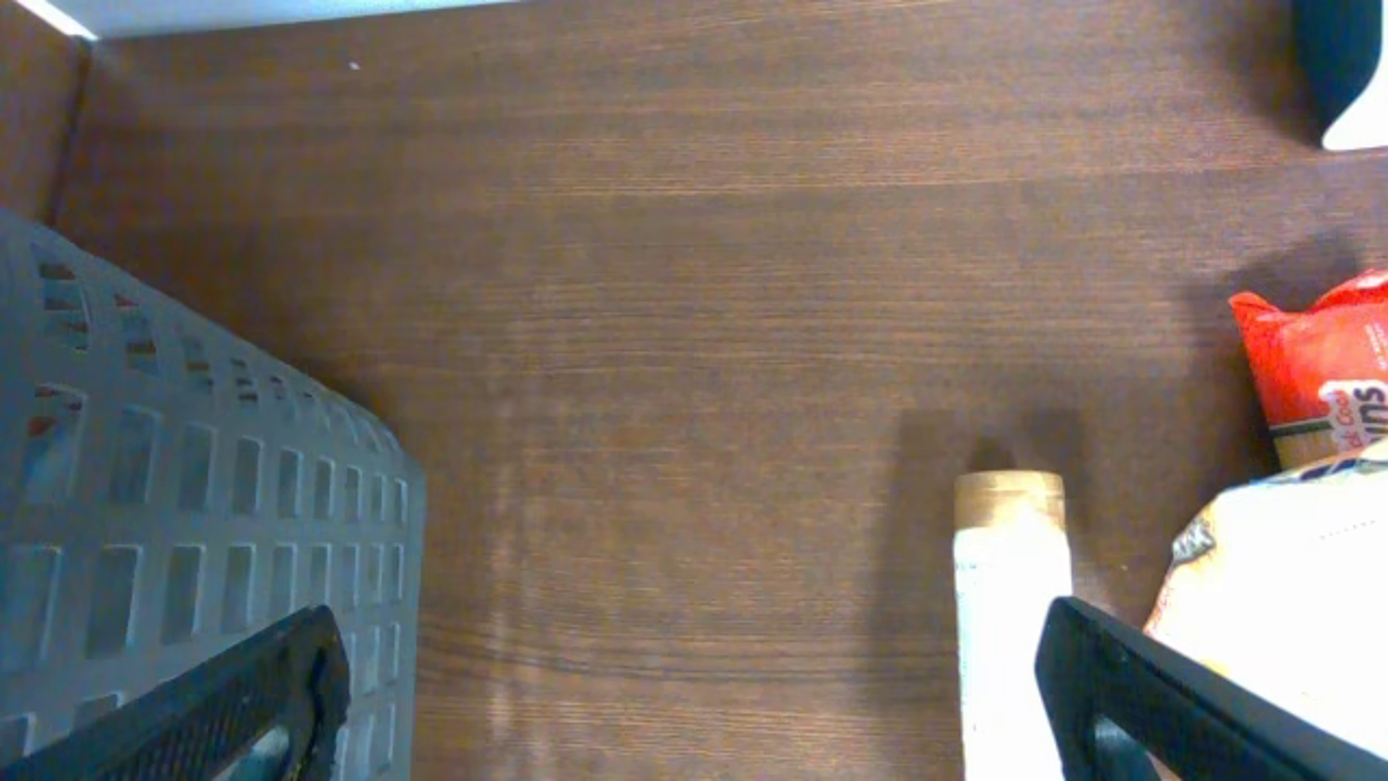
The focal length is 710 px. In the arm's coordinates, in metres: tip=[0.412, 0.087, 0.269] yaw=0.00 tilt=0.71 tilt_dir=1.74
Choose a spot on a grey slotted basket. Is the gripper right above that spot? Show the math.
Grey slotted basket: pixel (213, 489)
Where the gripper would land: (770, 586)
Error right in the picture ≈ -0.166 m
Error up in the picture ≈ 0.030 m
Picture right, in the arm's axes = (cos(yaw), sin(yaw)) = (cos(0.00), sin(0.00)) = (1.000, 0.000)
Picture up, in the arm's axes = (-sin(yaw), cos(yaw)) = (0.000, 1.000)
Move = error right × picture right + error up × picture up = -0.166 × (1.000, 0.000) + 0.030 × (0.000, 1.000) = (-0.166, 0.030) m
Goal = tip + move = (0.412, 0.087) + (-0.166, 0.030) = (0.246, 0.117) m
Length of the move = √((-0.166)² + 0.030²) = 0.169 m
Lined up (within 0.02 m)? 0.169 ≥ 0.02, so no
